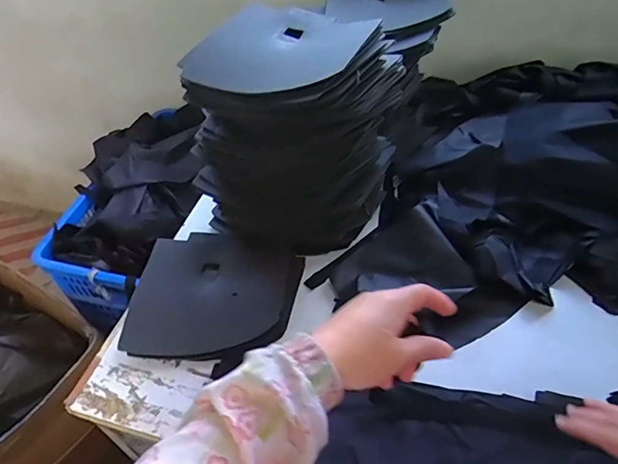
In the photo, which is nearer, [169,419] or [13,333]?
[169,419]

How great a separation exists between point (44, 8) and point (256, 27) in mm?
872

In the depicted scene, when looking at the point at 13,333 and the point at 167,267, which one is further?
the point at 13,333

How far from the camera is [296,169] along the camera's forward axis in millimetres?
641

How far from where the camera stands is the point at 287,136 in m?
0.603

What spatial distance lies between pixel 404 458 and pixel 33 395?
881 mm

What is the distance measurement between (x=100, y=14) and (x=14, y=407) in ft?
3.159

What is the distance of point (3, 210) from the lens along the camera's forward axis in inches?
73.86

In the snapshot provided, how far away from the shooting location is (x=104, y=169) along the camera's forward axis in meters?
1.065

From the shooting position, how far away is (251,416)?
30.0cm

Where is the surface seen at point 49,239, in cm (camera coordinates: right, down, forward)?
(-54.5, 1.6, 96.9)

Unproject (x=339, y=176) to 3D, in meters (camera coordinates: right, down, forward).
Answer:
(0.044, -0.079, 0.654)

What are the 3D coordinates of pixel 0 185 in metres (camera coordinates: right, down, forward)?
(-1.206, -0.181, 1.802)

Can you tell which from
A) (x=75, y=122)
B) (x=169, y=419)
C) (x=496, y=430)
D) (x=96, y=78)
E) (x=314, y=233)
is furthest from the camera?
(x=75, y=122)

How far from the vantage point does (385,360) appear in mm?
352

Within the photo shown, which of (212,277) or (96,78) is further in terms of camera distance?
(96,78)

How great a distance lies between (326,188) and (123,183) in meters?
0.593

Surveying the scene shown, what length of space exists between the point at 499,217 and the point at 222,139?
0.439m

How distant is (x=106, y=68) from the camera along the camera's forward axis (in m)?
1.279

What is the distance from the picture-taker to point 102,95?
4.399 feet

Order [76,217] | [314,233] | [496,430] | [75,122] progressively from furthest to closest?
1. [75,122]
2. [76,217]
3. [314,233]
4. [496,430]

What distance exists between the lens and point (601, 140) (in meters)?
0.697

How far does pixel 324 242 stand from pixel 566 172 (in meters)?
0.385
